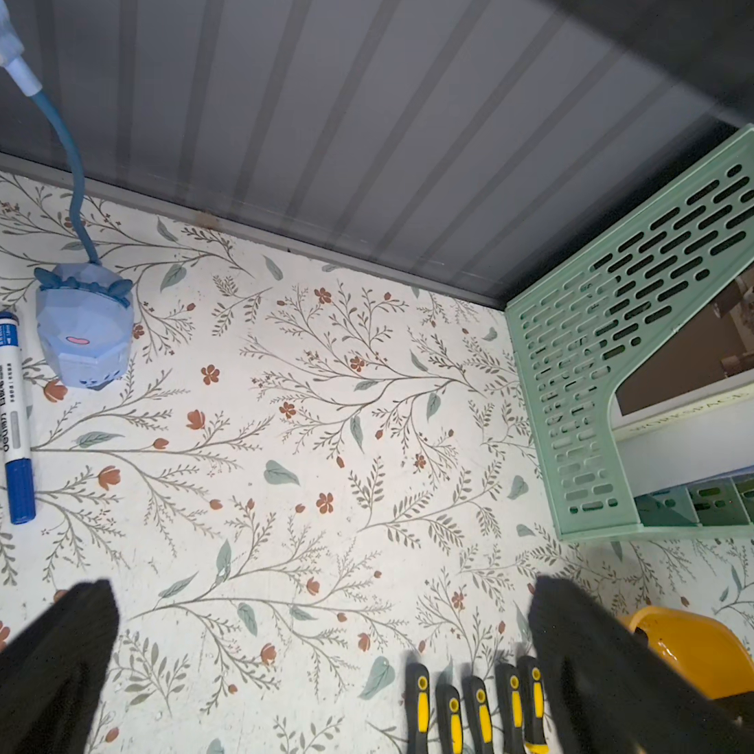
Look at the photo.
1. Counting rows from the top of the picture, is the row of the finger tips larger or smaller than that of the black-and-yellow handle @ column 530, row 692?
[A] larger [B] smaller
B
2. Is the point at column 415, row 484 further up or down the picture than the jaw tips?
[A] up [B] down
A
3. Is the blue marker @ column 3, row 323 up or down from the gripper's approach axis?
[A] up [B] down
B
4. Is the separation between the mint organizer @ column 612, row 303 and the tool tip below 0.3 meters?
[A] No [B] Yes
A
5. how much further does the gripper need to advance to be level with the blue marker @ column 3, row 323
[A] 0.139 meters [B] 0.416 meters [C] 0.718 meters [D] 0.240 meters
D
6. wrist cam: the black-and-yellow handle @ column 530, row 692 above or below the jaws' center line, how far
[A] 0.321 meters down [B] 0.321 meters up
A
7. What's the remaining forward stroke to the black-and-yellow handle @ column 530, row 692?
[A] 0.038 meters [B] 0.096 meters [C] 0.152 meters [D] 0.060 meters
C
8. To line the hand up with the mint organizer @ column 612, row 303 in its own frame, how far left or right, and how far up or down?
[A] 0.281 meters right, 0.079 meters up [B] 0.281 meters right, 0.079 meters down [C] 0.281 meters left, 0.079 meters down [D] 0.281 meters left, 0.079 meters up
B
